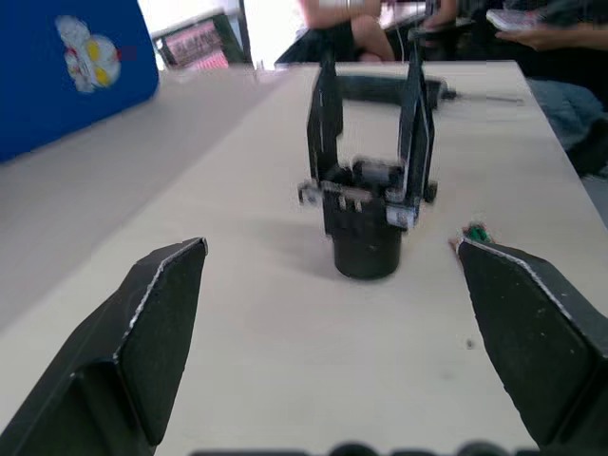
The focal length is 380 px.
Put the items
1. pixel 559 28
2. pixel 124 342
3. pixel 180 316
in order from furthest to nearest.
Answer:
pixel 559 28
pixel 180 316
pixel 124 342

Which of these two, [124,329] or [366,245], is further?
[366,245]

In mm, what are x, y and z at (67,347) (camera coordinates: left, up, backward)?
(39, -20, -61)

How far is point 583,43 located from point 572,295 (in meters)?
1.130

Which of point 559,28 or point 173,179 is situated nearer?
point 173,179

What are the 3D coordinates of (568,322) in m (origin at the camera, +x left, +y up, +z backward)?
(-0.044, -0.016, -0.063)

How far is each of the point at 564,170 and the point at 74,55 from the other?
2.118 feet

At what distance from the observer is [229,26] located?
3.908 ft

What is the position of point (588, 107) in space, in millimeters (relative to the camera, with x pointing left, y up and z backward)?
(-721, 303, -950)

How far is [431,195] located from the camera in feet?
0.770

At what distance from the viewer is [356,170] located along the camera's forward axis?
24.7 centimetres

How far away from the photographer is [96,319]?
0.210ft

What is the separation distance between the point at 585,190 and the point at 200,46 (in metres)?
1.056

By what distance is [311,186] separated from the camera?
24.9 cm

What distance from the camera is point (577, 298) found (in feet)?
0.219

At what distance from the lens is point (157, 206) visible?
0.394 metres

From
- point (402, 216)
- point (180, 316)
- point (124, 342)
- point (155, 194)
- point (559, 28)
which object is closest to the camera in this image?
point (124, 342)

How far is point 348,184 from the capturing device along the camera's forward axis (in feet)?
0.806

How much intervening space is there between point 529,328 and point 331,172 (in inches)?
7.36

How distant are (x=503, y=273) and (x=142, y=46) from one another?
0.724 meters

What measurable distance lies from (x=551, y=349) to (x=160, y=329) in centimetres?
7.2

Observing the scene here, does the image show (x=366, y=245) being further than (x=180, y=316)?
Yes

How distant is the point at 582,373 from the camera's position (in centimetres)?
6.0
